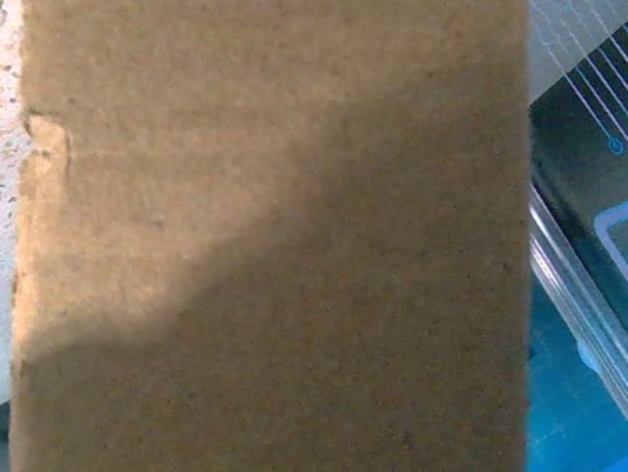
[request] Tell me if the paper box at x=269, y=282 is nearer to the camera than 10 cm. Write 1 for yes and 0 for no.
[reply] 1
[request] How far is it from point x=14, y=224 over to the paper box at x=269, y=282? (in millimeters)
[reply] About 209 mm.
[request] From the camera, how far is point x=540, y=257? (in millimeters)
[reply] I'd estimate 806 mm.
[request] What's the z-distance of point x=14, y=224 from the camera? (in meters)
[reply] It's about 0.229 m away.
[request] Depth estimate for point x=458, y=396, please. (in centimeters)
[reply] Maybe 5.1 cm.
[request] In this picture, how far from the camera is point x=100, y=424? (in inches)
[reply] 1.9 in from the camera.
